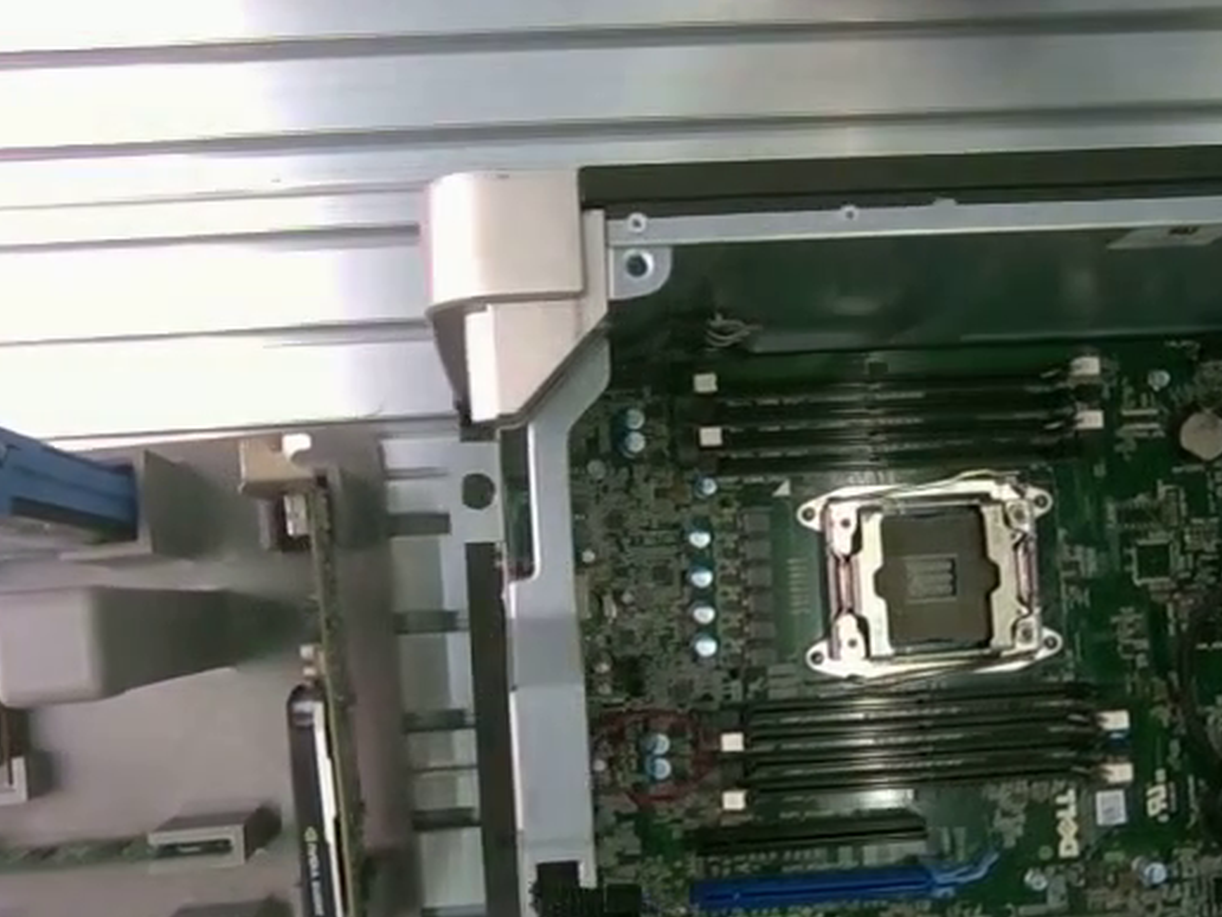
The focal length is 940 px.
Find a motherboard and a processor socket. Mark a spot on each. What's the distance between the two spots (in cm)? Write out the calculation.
Motherboard: pixel (891, 586), depth ≈ 36.1 cm
Processor socket: pixel (929, 560), depth ≈ 36.2 cm
Difference in the image plane ≈ 1.8 cm
Depth difference = 36.2 − 36.1 = 0.1 cm
Total distance = √(difference in the image plane² + depth difference²) = √(1.8² + 0.1²) = 1.8 cm
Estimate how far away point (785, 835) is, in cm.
36.0
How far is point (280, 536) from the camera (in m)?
0.33
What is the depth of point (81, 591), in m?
0.23
